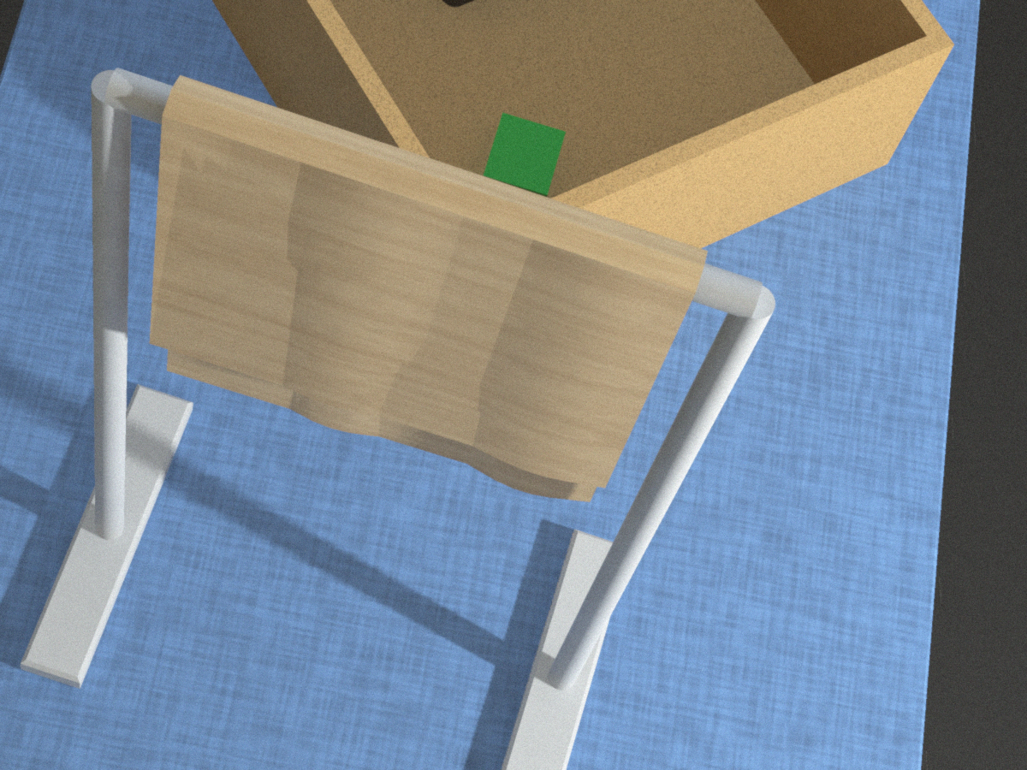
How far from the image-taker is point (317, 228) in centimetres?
83.5

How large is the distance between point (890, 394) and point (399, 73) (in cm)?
32.7

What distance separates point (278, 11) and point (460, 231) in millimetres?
455

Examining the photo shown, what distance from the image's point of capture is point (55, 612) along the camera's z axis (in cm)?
113.3

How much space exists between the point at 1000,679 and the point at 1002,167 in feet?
1.77

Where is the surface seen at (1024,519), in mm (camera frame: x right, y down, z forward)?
(466, 123, 2134)

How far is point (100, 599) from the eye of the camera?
1.14 metres

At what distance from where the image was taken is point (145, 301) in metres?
1.23

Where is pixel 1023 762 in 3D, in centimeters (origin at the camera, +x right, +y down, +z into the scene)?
(44.2, 32.8, 202.7)

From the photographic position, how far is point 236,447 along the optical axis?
3.938 feet

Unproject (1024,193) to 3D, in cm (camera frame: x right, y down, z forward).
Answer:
(50.2, -18.8, 229.7)

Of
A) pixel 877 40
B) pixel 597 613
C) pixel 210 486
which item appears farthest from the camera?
pixel 877 40

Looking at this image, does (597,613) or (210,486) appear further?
(210,486)

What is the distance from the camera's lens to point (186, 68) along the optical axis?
129.8 centimetres

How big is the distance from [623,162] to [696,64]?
83mm

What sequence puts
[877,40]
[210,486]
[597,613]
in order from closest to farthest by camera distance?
[597,613]
[210,486]
[877,40]

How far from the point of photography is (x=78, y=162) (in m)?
1.26

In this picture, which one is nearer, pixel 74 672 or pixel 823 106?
pixel 74 672

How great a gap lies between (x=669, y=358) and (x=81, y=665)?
1.168 feet

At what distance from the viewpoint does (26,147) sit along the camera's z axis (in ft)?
4.13

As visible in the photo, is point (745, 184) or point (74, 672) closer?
point (74, 672)

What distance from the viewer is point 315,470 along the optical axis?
1.20 metres

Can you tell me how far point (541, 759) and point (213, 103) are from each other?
1.483 ft
